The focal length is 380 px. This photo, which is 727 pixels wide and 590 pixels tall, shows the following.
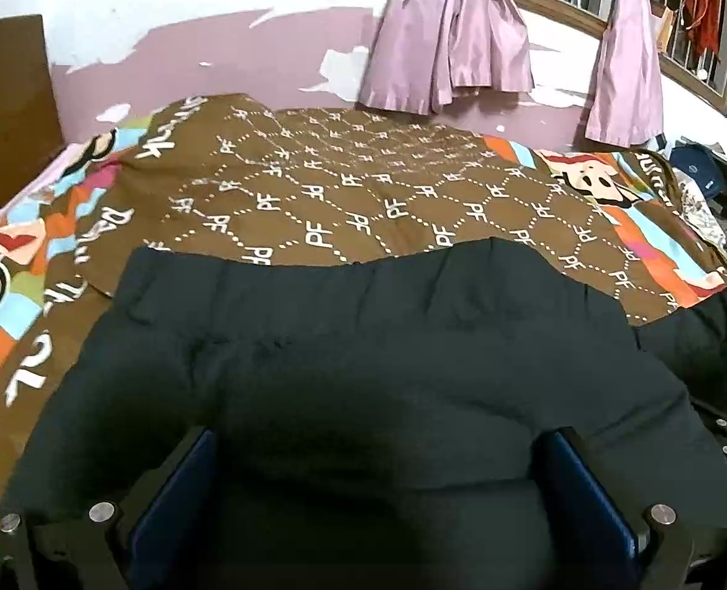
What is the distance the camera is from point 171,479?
77 millimetres

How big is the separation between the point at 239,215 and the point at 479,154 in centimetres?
45.9

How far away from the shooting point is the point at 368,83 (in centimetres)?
94.7

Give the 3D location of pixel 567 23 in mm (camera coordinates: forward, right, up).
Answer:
(847, 627, 884)

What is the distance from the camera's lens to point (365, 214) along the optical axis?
44.1cm

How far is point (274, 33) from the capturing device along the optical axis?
85.1 cm

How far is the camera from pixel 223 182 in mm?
451

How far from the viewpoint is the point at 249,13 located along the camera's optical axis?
2.632 feet

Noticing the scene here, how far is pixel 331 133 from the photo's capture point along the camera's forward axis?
0.801 meters

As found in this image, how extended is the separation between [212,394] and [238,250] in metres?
0.238

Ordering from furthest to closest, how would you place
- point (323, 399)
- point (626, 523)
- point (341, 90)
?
point (341, 90)
point (323, 399)
point (626, 523)

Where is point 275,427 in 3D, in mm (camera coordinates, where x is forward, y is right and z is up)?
(111, -28, -41)

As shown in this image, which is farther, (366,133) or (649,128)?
(649,128)

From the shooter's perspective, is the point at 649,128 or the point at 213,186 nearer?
the point at 213,186

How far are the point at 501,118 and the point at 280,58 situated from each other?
2.247 ft

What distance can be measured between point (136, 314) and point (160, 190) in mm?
440

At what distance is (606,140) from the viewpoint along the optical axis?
1.022m

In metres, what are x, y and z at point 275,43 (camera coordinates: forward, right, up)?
(0.871, -0.250, 0.706)

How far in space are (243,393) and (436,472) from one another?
68 millimetres

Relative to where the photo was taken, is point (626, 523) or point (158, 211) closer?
point (626, 523)

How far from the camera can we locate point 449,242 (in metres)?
0.431

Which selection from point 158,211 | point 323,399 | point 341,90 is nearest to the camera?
point 323,399
